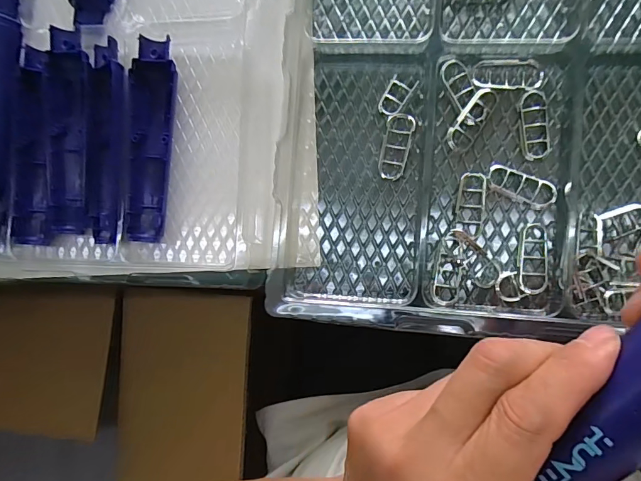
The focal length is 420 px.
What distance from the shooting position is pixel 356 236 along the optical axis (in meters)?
0.344

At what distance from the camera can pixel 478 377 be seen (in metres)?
0.150

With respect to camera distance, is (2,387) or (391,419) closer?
(391,419)

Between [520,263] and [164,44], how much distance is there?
1.121 ft

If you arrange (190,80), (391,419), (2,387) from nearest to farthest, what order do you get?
(391,419) → (190,80) → (2,387)

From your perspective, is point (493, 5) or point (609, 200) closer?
point (609, 200)

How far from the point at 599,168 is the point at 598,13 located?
0.120m

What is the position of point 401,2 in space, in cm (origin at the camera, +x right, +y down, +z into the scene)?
(6.8, -19.4, 35.4)

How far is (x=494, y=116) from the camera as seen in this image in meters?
0.331

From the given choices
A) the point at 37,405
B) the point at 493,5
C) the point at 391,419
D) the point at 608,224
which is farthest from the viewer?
the point at 37,405

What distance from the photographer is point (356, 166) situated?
34.9 centimetres

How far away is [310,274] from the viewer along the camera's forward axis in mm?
344

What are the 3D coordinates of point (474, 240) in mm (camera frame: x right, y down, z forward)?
(121, 1, 325)

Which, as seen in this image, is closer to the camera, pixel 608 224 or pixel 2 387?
pixel 608 224

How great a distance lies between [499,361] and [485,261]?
185 millimetres

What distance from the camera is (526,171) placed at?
323mm

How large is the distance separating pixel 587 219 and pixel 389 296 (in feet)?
0.526

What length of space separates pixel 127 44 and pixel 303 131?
0.561 ft

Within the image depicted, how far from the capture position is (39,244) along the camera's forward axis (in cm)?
39.2

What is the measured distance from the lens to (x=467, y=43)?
0.339 meters

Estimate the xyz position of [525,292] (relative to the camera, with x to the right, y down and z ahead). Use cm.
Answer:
(15.6, 3.9, 31.0)

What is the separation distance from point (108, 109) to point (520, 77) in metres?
0.339

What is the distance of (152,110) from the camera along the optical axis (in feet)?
1.241
